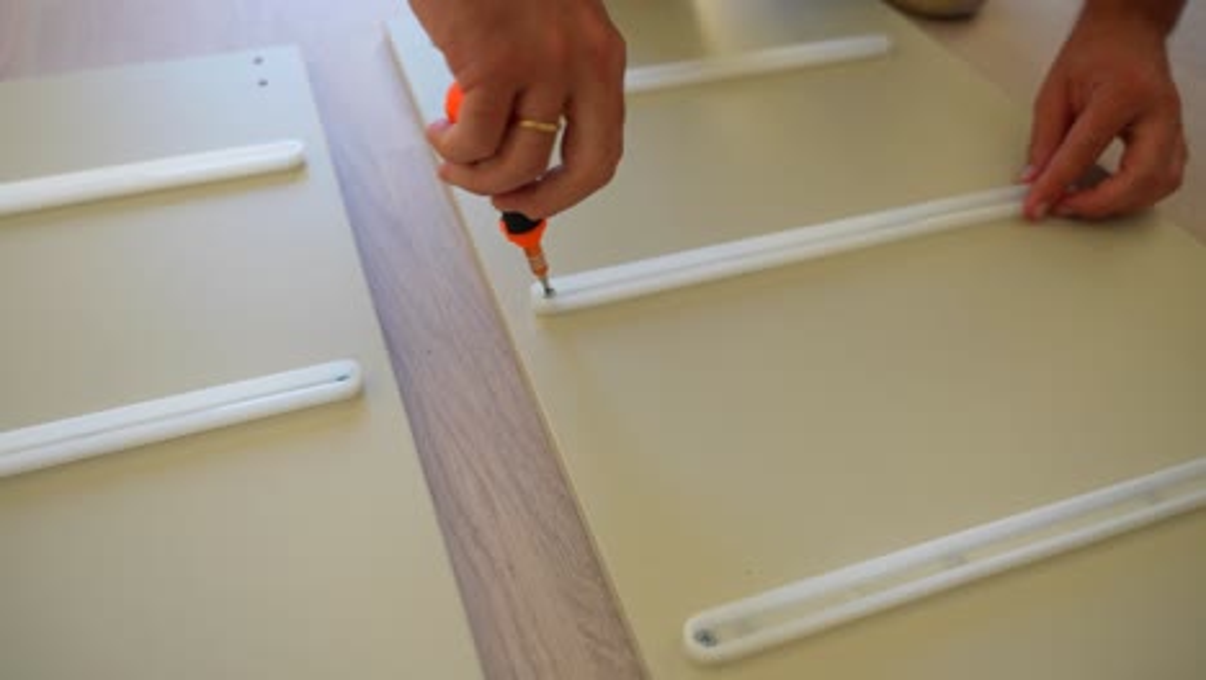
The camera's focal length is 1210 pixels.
Question: How far does the screwdriver lie from the point of view of this shot?
Answer: 63.7 cm

Question: Estimate, in the real 3D scene, the distance from the screwdriver located at (514, 220) to the white flat-pack furniture part located at (769, 253).
Answer: 19.8 cm

Question: Range to the white flat-pack furniture part located at (769, 253)?
Answer: 76.3 cm

Question: how wide the white flat-pack furniture part located at (769, 253) is?
Answer: 2.0 cm

Question: Please work out how wide the screwdriver is.
Answer: 2.6 cm

